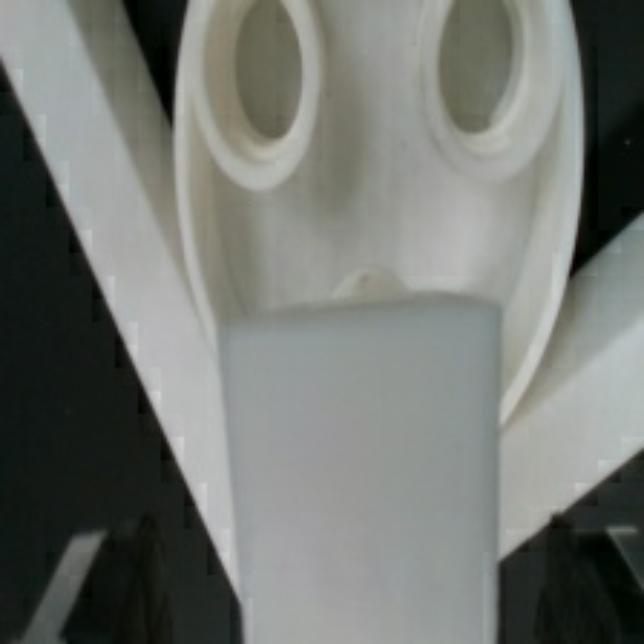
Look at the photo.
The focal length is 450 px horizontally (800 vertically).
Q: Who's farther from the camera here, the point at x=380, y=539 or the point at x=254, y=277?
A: the point at x=254, y=277
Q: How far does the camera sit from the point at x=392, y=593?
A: 2.5 inches
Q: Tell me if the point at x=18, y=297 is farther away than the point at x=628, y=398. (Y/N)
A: Y
